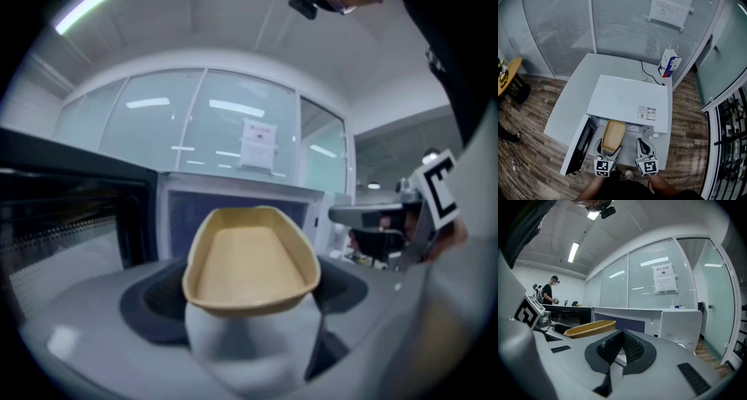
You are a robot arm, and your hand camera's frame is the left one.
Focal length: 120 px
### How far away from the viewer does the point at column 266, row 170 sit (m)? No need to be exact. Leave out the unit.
1.04

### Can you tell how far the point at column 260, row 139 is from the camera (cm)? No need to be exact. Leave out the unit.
100

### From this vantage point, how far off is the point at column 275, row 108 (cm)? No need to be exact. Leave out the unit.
103

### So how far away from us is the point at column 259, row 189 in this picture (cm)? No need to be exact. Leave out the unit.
20

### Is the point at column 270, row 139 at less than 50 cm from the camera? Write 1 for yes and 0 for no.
0

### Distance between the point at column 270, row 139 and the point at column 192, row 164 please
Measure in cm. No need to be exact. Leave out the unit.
74

